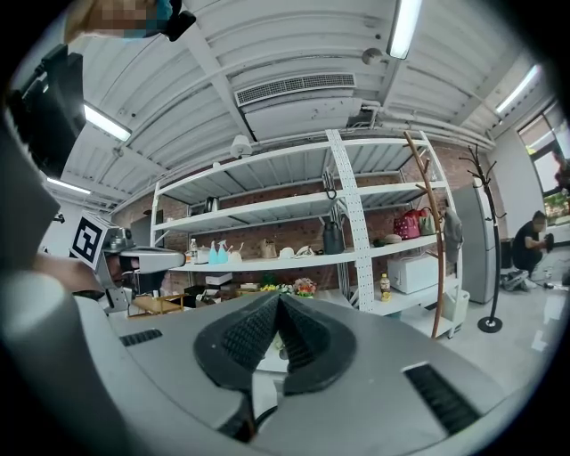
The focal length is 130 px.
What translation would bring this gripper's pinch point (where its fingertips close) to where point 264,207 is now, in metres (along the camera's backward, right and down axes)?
(-0.824, -0.106, -0.192)

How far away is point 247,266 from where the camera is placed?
90.4cm

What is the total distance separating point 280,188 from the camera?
1.617 meters

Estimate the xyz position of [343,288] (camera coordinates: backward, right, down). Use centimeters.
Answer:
(-127.6, 65.4, 63.5)

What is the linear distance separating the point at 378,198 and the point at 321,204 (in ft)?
1.955

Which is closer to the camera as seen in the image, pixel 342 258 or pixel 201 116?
pixel 342 258

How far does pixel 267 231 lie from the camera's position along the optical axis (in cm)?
159.5

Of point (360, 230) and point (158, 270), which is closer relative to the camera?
point (158, 270)

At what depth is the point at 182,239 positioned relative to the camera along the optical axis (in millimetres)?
1854

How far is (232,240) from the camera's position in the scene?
1674 mm

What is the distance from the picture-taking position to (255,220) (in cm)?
141.4

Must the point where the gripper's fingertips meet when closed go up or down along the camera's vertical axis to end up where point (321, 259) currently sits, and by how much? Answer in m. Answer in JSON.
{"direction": "down", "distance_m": 0.148}

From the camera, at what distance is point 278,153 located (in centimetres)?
97.2

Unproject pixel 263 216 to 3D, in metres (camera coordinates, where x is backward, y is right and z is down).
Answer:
(-1.310, -0.176, -0.107)

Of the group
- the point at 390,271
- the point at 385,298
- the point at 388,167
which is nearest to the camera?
the point at 385,298

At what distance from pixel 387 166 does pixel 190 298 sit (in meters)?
2.596

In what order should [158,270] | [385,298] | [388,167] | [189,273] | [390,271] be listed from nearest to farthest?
[158,270] → [385,298] → [390,271] → [388,167] → [189,273]

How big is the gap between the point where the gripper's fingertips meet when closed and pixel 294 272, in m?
1.454

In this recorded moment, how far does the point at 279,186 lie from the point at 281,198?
0.143 metres

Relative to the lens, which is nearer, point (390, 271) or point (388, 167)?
point (390, 271)

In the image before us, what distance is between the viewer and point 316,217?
4.924 feet

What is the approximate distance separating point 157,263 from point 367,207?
1.688 m

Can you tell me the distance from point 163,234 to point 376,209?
257.2 centimetres

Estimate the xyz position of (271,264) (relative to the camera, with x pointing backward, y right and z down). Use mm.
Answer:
(-875, -66, 247)

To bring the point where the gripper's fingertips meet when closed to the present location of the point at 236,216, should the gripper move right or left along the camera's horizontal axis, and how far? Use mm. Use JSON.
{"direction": "left", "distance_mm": 413}

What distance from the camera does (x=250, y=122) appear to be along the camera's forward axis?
131.3 centimetres

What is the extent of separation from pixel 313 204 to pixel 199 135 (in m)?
2.071
